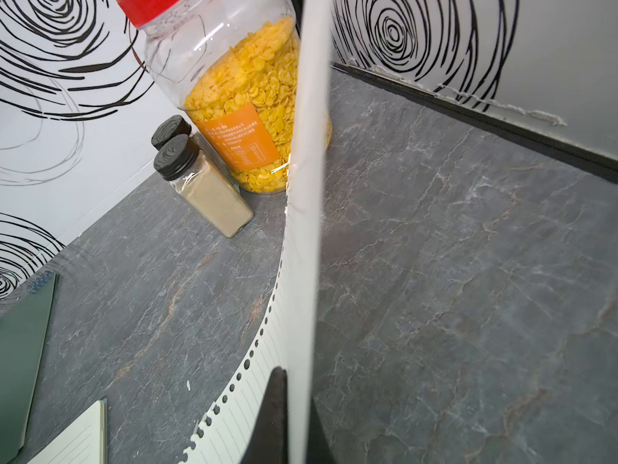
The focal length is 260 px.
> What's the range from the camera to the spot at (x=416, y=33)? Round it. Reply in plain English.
In this image, the depth of the spot at (x=416, y=33) is roughly 32 cm.
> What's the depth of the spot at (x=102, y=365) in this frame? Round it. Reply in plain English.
Relative to the camera, the spot at (x=102, y=365) sits at a depth of 27 cm.
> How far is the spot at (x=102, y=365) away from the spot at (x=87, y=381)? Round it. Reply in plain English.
From the spot at (x=102, y=365) to the spot at (x=87, y=381) it is 2 cm.
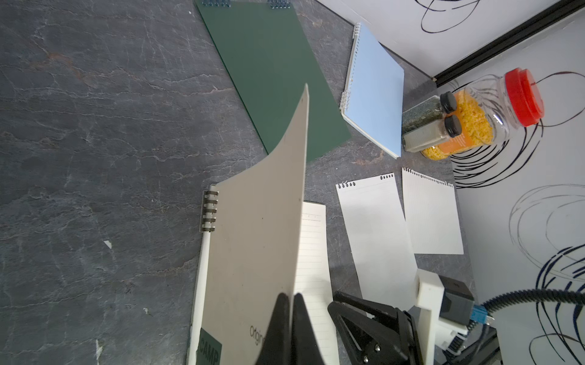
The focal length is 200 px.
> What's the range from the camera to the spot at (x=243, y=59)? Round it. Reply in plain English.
In this image, the depth of the spot at (x=243, y=59) is roughly 31 cm.
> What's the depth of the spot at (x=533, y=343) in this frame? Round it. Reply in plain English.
Relative to the camera, the spot at (x=533, y=343) sits at a depth of 50 cm.
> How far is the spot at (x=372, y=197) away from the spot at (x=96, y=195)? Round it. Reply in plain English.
From the spot at (x=372, y=197) to the spot at (x=96, y=195) it is 41 cm.
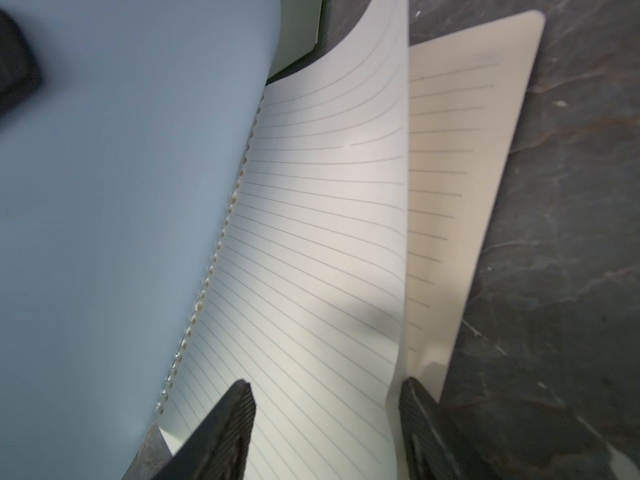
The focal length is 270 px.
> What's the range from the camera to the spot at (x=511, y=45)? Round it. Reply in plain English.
In this image, the depth of the spot at (x=511, y=45) is roughly 10 cm.
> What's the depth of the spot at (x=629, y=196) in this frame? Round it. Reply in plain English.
Relative to the camera, the spot at (x=629, y=196) sits at a depth of 7 cm.
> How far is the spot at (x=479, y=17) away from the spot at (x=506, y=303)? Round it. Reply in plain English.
From the spot at (x=479, y=17) to the spot at (x=506, y=303) it is 11 cm.
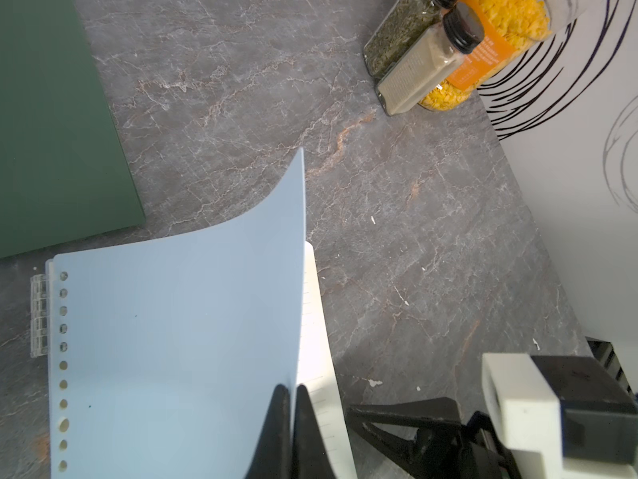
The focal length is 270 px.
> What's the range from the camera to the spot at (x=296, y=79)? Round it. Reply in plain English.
In this image, the depth of the spot at (x=296, y=79) is roughly 29 cm.
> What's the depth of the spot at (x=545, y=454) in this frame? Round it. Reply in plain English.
Relative to the camera, the spot at (x=545, y=454) sits at a depth of 13 cm.
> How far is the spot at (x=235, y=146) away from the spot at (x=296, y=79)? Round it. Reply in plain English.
From the spot at (x=235, y=146) to the spot at (x=296, y=79) it is 11 cm.
